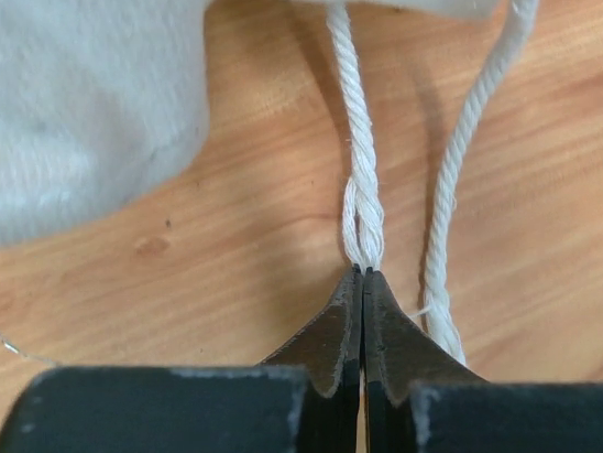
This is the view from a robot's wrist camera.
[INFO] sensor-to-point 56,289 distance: 15 centimeters
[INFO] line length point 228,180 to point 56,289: 6 centimeters
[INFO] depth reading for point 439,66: 16 centimeters
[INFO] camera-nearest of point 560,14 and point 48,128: point 48,128
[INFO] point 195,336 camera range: 15 centimeters
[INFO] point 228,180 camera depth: 16 centimeters
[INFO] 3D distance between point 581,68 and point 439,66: 5 centimeters
